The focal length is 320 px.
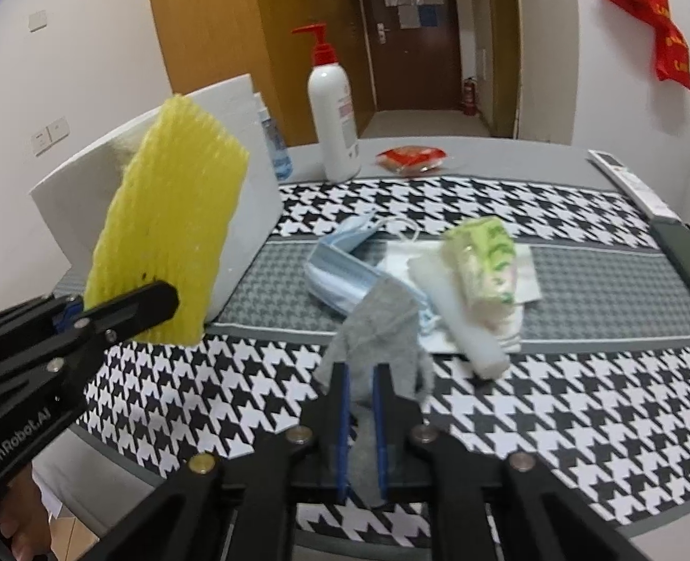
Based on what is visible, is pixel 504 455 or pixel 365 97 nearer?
pixel 504 455

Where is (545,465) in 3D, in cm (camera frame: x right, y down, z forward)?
(4.9, 4.6, 5.7)

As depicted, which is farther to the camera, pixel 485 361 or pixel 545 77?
pixel 545 77

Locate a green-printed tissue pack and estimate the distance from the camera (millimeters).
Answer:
(485, 259), 184 millimeters

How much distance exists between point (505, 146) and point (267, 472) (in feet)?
1.64

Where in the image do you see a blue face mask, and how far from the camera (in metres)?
(343,275), 0.210 metres

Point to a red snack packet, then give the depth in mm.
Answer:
(411, 157), 355 mm

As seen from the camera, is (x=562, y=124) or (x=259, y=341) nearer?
(x=259, y=341)

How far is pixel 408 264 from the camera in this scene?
0.768 feet

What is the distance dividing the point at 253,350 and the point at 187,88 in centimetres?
163.8

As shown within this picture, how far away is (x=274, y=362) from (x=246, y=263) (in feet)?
0.36

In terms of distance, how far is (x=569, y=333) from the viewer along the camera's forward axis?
0.570ft

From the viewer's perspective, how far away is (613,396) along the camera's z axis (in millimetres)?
132

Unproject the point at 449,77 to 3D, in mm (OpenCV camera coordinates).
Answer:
(1158, -2329, 2955)

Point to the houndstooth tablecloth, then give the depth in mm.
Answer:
(567, 405), 140 mm

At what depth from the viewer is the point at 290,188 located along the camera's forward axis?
396 mm

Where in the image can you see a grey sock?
(380, 332)

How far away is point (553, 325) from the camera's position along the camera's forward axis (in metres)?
0.18

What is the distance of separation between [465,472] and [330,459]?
3.6 centimetres

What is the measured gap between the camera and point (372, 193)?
0.35 meters

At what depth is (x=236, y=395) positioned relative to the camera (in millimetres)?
188

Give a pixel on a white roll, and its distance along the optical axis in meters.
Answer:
(464, 316), 0.181 meters

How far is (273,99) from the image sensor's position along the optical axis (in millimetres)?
1261
